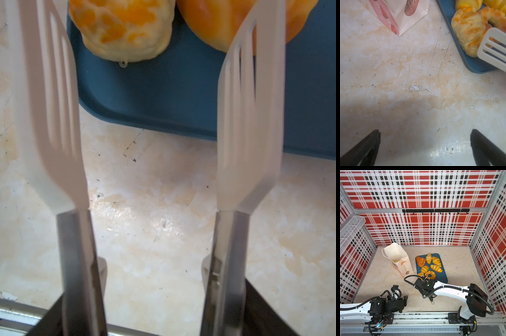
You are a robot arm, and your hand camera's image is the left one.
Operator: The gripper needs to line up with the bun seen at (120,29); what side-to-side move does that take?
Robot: Left 0.7 in.
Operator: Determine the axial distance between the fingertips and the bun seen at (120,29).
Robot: Approximately 2.3 in.
